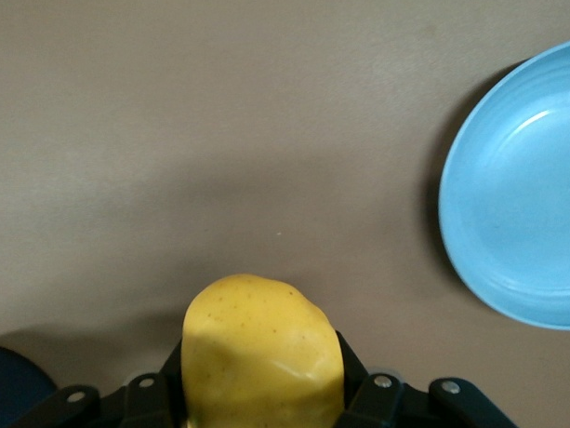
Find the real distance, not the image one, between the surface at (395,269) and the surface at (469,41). 16.8 centimetres
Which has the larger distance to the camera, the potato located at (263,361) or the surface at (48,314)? the surface at (48,314)
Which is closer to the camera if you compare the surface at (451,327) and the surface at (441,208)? the surface at (441,208)
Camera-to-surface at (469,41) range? 24.0 centimetres
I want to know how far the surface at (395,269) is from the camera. 27.7 centimetres
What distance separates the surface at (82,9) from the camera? 25.6 centimetres
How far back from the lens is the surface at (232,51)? 25.4 centimetres
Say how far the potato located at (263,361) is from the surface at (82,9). 27.7 centimetres
